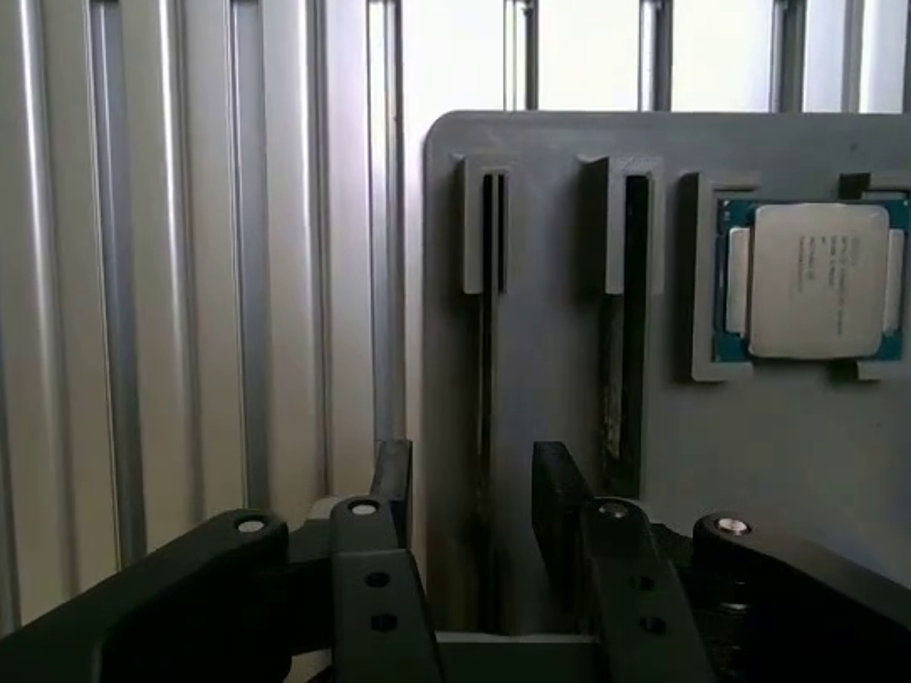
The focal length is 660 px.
**Question:** Turned upside down by a half turn, would the image show the processor in its left half? Return JSON.
**Answer:** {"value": "yes"}

**Question:** Which side of the processor, left or right from the camera's view, is nearer to the ram for a hand to reach in? Return JSON.
**Answer:** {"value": "left"}

